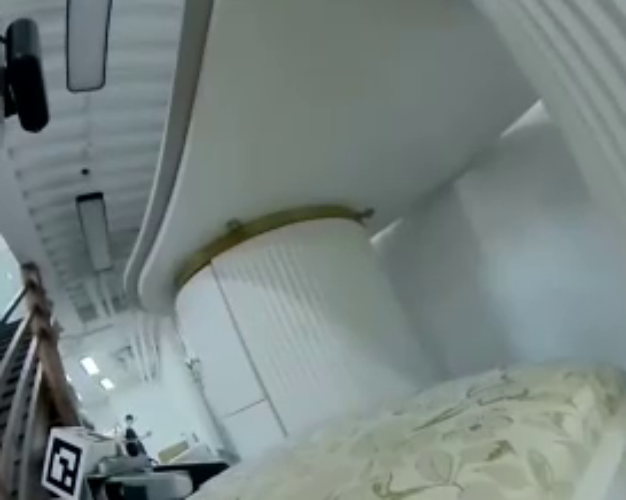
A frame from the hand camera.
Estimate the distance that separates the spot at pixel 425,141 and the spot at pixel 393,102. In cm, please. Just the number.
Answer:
11.2
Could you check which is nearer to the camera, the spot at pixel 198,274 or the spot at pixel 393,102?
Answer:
spot at pixel 393,102
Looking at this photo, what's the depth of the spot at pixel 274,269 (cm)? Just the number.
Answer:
54.4
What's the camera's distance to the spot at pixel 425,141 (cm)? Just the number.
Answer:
50.4
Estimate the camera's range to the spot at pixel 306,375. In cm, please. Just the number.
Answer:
49.1
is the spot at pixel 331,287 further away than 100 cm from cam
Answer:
Nope
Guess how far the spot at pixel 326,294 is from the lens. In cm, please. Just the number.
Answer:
54.0
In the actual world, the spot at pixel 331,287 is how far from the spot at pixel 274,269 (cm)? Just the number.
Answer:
9.2
